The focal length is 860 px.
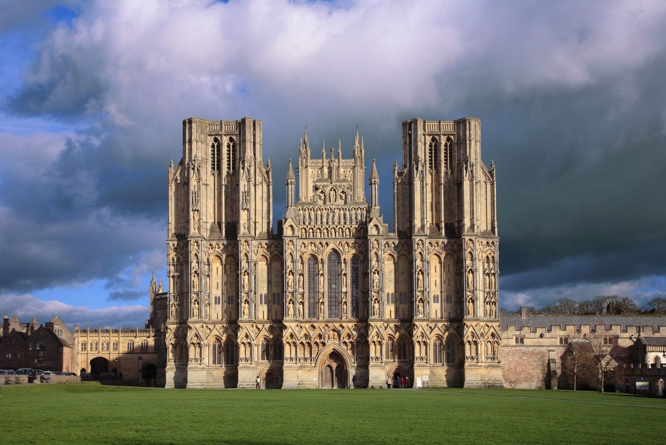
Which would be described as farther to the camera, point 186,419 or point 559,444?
point 186,419

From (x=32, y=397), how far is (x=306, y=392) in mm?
22934

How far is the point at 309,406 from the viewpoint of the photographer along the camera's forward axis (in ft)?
158

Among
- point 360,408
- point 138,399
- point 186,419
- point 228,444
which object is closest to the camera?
point 228,444

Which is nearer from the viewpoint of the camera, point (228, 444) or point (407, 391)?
point (228, 444)

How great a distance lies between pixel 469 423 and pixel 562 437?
577 centimetres

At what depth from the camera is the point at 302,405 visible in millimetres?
49781

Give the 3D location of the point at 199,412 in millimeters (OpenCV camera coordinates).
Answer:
(-6545, 9290, 42000)

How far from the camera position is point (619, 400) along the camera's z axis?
191 ft

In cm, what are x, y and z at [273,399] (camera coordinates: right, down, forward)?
(-394, 1179, 5738)

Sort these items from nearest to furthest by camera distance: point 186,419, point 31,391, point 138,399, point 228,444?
1. point 228,444
2. point 186,419
3. point 138,399
4. point 31,391

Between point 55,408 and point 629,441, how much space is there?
2878 centimetres

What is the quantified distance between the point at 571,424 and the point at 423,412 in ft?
28.4

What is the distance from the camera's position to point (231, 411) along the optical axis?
43.5 m

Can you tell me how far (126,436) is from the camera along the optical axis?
1241 inches

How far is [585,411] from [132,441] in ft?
82.5

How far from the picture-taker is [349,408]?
152 ft

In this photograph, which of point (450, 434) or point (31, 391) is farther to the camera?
point (31, 391)

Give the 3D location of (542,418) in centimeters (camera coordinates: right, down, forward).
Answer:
(971, 904, 3978)

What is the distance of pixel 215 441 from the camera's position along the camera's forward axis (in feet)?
98.8

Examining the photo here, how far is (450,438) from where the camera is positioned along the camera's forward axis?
103 feet

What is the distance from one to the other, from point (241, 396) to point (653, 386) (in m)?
33.1

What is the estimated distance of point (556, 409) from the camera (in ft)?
151
